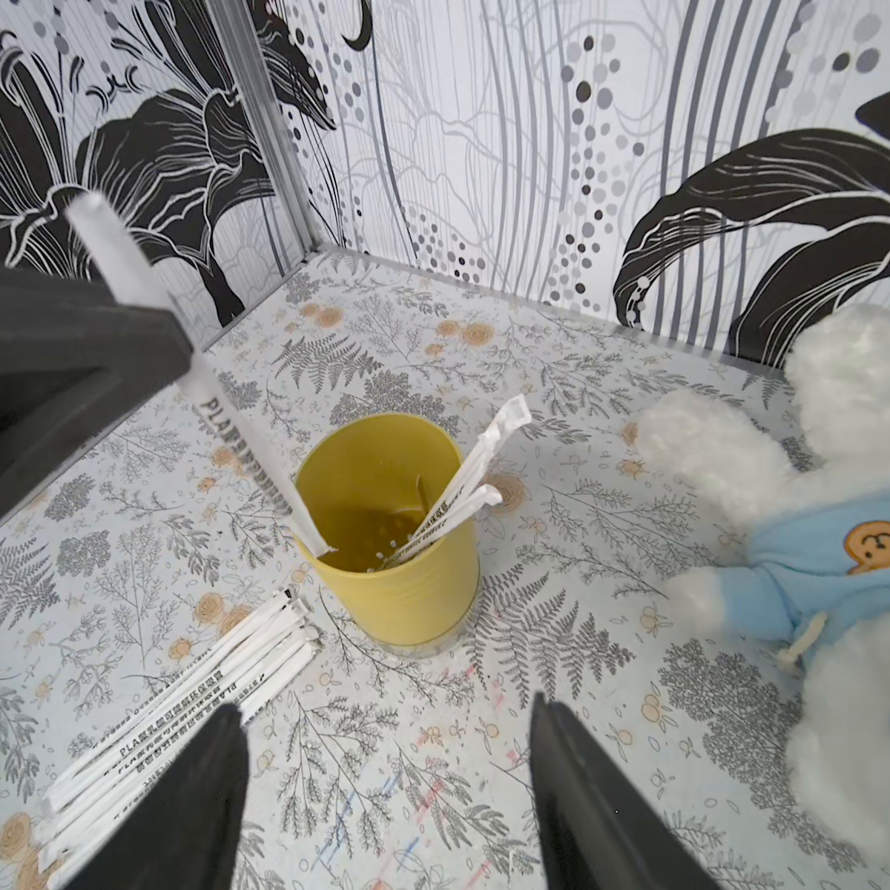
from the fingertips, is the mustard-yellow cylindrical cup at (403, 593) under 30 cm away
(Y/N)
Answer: Y.
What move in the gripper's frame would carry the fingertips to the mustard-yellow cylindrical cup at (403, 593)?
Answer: Right: 0.6 cm, down: 11.7 cm, forward: 16.5 cm.
